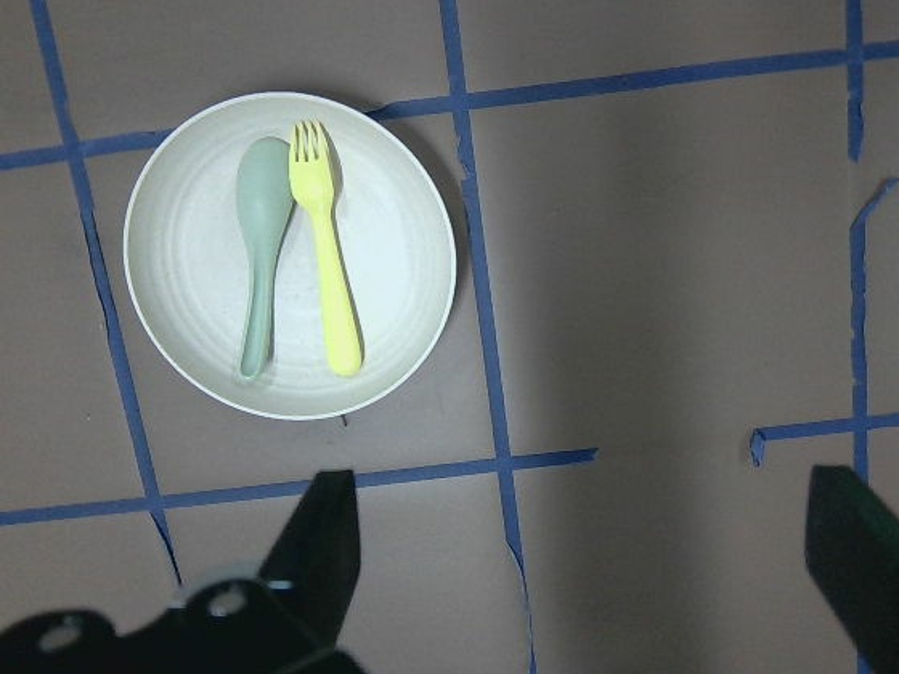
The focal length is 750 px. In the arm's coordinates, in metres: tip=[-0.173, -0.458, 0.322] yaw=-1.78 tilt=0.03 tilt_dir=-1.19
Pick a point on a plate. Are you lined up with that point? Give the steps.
Plate: pixel (187, 270)
Where the gripper would land: (543, 270)
Gap right in the image ≈ -0.224 m
Gap up in the image ≈ 0.005 m
Image right, in the arm's axes = (cos(yaw), sin(yaw)) = (cos(-1.78), sin(-1.78)) = (-0.208, -0.978)
Image up, in the arm's axes = (-sin(yaw), cos(yaw)) = (0.978, -0.208)
Move = gap right × image right + gap up × image up = -0.224 × (-0.208, -0.978) + 0.005 × (0.978, -0.208) = (0.051, 0.218) m
Goal = tip + move = (-0.173, -0.458) + (0.051, 0.218) = (-0.122, -0.240) m
Length of the move = √(0.051² + 0.218²) = 0.224 m
Lined up (within 0.02 m)? 0.224 ≥ 0.02, so no
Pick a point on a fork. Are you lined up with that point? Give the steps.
Fork: pixel (312, 185)
Where the gripper would land: (543, 270)
Gap right in the image ≈ -0.138 m
Gap up in the image ≈ 0.056 m
Image right, in the arm's axes = (cos(yaw), sin(yaw)) = (cos(-1.78), sin(-1.78)) = (-0.208, -0.978)
Image up, in the arm's axes = (-sin(yaw), cos(yaw)) = (0.978, -0.208)
Move = gap right × image right + gap up × image up = -0.138 × (-0.208, -0.978) + 0.056 × (0.978, -0.208) = (0.083, 0.123) m
Goal = tip + move = (-0.173, -0.458) + (0.083, 0.123) = (-0.090, -0.335) m
Length of the move = √(0.083² + 0.123²) = 0.148 m
Lined up (within 0.02 m)? 0.148 ≥ 0.02, so no
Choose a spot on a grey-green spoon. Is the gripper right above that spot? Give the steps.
Grey-green spoon: pixel (265, 203)
Where the gripper would land: (543, 270)
Gap right in the image ≈ -0.168 m
Gap up in the image ≈ 0.046 m
Image right, in the arm's axes = (cos(yaw), sin(yaw)) = (cos(-1.78), sin(-1.78)) = (-0.208, -0.978)
Image up, in the arm's axes = (-sin(yaw), cos(yaw)) = (0.978, -0.208)
Move = gap right × image right + gap up × image up = -0.168 × (-0.208, -0.978) + 0.046 × (0.978, -0.208) = (0.080, 0.155) m
Goal = tip + move = (-0.173, -0.458) + (0.080, 0.155) = (-0.093, -0.303) m
Length of the move = √(0.080² + 0.155²) = 0.174 m
Lined up (within 0.02 m)? 0.174 ≥ 0.02, so no
